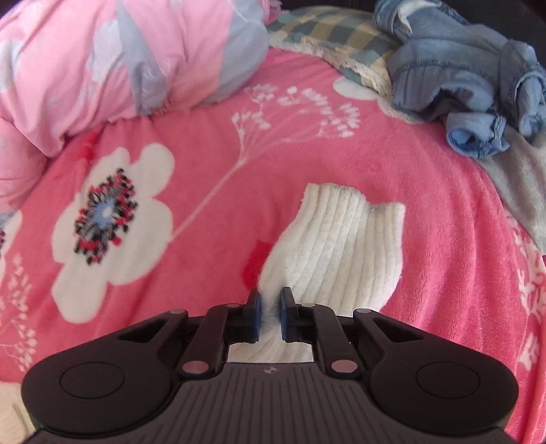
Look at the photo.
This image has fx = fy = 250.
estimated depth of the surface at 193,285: 8.7 in.
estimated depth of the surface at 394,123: 11.7 in.
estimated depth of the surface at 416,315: 6.8 in.
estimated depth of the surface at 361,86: 14.3 in.
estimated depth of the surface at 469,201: 8.4 in.
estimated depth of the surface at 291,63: 16.8 in.
